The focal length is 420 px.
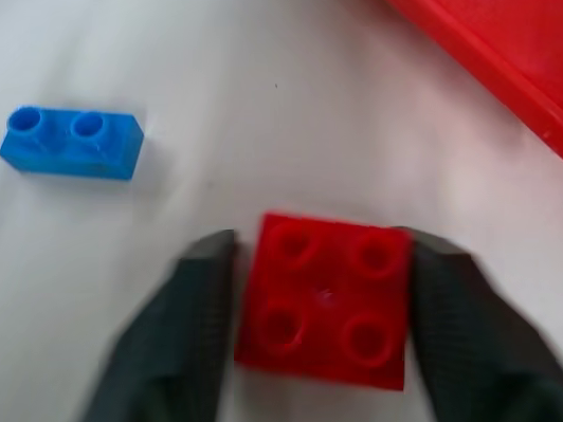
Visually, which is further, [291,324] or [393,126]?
[393,126]

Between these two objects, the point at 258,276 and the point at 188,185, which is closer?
the point at 258,276

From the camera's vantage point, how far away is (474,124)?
0.405 ft

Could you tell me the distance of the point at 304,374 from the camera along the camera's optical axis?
0.079 m

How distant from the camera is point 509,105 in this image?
9.2 centimetres

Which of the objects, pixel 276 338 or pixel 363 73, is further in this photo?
pixel 363 73

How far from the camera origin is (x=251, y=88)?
0.133 meters

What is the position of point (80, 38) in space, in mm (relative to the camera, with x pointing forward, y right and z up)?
(143, -68, 59)

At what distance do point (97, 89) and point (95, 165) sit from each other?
0.034 meters

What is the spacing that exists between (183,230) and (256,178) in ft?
0.083

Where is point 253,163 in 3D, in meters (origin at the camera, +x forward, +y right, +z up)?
(0.124, -0.008, 0.014)

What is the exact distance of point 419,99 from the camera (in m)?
0.128

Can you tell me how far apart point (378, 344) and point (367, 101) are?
0.078 metres

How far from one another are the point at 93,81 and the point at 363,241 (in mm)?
103

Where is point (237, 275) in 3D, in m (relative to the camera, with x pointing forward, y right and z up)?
(0.106, -0.011, -0.016)

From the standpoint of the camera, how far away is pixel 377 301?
83mm

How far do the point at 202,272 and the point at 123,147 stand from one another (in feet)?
0.170

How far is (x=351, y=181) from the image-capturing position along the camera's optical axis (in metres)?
0.119

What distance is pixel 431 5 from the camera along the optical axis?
9.4 cm

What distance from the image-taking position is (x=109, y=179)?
0.122 m
